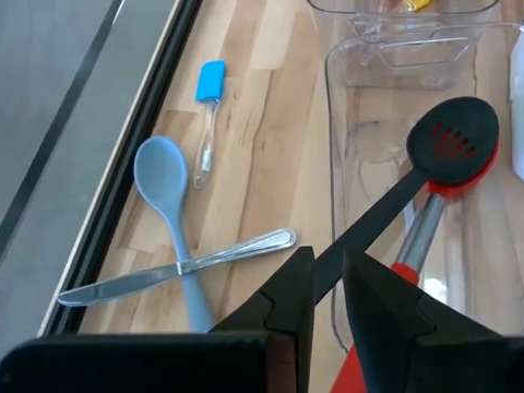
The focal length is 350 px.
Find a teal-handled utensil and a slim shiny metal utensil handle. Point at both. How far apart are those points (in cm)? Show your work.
Teal-handled utensil: pixel (161, 170), depth: about 37.2 cm
Slim shiny metal utensil handle: pixel (112, 288), depth: about 31.0 cm
Difference across the image: about 11.1 cm
Depth difference = 37.2 - 31.0 = 6.2 cm
Total distance = sqrt(difference across the image^2 + depth difference^2) = sqrt(11.1^2 + 6.2^2) = 12.7 cm
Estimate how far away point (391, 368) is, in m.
0.067
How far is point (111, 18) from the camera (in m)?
1.834
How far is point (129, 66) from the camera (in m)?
1.675
